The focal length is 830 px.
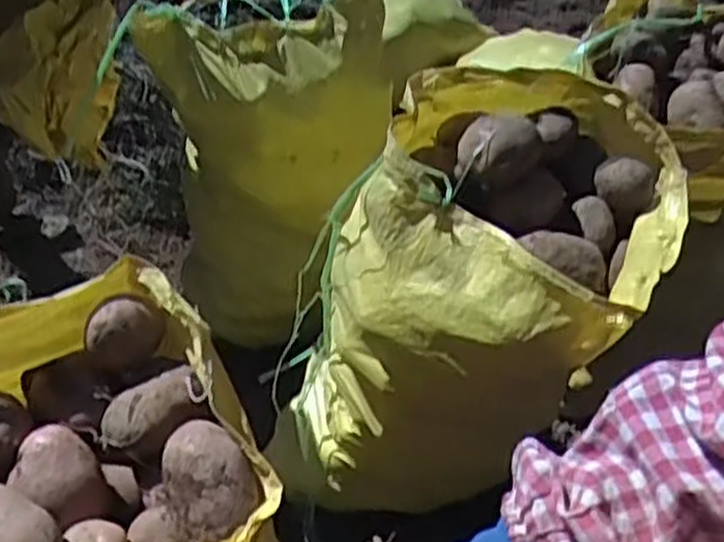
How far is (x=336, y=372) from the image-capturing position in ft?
3.951

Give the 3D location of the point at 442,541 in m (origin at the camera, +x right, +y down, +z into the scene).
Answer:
(0.128, 0.430, 1.314)

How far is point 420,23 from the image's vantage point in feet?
8.607

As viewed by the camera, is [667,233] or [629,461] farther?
[667,233]

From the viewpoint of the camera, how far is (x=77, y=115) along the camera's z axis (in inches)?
62.39

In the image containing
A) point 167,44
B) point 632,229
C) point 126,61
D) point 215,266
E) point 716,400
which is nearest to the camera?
point 716,400

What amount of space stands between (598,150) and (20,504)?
786mm

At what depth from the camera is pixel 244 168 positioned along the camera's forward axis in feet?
4.550

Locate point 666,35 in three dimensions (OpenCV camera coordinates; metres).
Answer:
(0.415, -0.322, 1.133)

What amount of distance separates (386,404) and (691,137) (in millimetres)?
499

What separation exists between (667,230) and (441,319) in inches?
11.01

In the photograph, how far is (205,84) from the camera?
1.253m

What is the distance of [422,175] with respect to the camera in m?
0.868

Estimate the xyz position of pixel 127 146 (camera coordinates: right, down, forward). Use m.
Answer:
(-0.634, -0.338, 2.235)

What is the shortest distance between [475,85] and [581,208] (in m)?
0.196

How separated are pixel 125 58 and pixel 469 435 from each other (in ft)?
5.169

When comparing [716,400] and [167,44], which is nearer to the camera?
[716,400]

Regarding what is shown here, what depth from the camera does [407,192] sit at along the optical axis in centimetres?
88.0

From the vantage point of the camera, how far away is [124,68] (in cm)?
222.5

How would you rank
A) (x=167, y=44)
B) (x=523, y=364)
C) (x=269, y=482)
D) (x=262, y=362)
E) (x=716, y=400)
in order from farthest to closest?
(x=262, y=362)
(x=167, y=44)
(x=523, y=364)
(x=269, y=482)
(x=716, y=400)

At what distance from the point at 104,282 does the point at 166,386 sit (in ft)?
0.363

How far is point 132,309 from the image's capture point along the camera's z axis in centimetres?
72.6

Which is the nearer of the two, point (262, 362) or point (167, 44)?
point (167, 44)
